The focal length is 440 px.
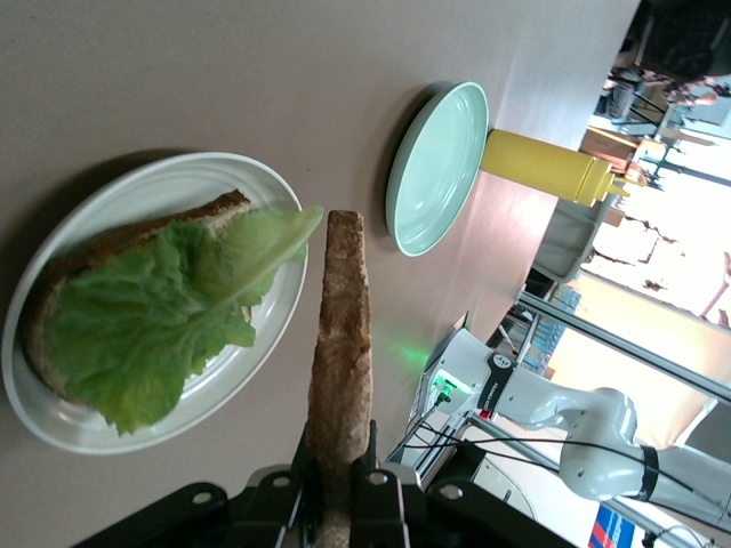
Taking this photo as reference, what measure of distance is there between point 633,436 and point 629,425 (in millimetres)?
21

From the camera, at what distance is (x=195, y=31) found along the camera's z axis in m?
0.227

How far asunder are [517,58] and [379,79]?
326mm

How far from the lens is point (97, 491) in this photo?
30.8 centimetres

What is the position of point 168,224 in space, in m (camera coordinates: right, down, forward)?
(-0.112, -0.030, 0.245)

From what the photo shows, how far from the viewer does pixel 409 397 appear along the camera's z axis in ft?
2.987

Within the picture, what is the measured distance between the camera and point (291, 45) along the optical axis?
0.281 metres

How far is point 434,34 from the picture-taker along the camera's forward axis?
40.8 cm

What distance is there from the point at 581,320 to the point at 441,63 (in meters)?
1.366

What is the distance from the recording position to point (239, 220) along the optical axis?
0.281 m

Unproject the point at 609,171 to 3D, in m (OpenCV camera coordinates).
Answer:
(0.308, -0.138, 0.564)

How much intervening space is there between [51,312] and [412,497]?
0.606 feet

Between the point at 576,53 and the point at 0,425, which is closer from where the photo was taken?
the point at 0,425

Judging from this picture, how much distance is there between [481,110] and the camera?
50.9 cm

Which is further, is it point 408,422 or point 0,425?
point 408,422

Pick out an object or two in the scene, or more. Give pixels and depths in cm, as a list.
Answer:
- plate (274, 331): 36.0 cm
- ruffled lettuce leaf (149, 320): 23.9 cm

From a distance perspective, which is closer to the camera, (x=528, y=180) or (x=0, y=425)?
(x=0, y=425)

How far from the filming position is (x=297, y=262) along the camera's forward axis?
0.346 m
